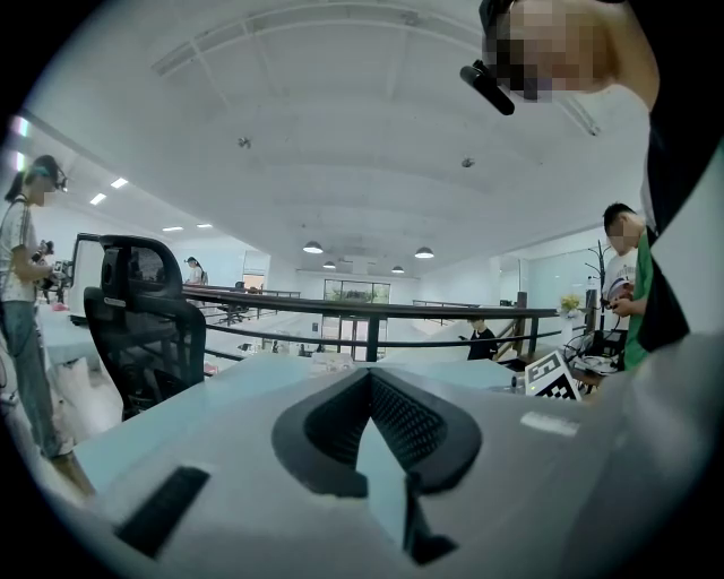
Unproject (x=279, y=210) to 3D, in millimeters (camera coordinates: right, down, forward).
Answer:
(-2661, -2332, 4646)

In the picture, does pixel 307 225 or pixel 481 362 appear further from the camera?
pixel 307 225

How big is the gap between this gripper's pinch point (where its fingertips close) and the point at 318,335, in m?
8.359

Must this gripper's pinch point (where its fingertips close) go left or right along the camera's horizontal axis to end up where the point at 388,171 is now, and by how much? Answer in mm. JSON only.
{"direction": "right", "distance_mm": 441}

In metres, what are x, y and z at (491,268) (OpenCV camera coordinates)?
(3.200, -0.473, 3.820)

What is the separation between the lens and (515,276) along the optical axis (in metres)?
4.160

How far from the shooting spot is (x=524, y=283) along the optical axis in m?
3.872

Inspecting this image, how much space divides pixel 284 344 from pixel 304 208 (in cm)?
575.8

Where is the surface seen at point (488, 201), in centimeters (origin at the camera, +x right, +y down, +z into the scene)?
(305.3, -215.2, 351.9)

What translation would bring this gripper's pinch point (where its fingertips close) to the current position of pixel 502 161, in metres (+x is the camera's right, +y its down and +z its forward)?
(2.512, -2.396, 2.119)

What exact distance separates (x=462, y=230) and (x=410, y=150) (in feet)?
10.244

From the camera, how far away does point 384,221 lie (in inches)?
203.39

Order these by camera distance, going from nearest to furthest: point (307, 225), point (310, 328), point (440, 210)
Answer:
point (440, 210) → point (307, 225) → point (310, 328)

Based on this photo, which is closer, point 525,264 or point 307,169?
point 307,169

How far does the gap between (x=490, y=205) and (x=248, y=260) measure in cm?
728.8

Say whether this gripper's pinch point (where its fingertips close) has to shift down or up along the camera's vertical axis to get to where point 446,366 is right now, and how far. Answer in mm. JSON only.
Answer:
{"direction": "down", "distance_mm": 333}

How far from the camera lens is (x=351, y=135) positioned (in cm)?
230.4

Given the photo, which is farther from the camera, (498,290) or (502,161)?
(498,290)

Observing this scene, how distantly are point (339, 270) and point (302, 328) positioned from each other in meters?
3.512

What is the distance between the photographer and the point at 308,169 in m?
3.122

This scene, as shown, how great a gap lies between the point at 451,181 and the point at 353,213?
2810 mm

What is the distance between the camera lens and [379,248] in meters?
6.208

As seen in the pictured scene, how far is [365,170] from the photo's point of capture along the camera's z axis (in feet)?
10.424

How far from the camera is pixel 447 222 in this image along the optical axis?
15.794ft

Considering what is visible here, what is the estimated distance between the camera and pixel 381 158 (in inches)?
111.92

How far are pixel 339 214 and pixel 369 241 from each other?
5.368 ft

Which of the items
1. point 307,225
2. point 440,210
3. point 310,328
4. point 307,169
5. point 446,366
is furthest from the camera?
point 310,328
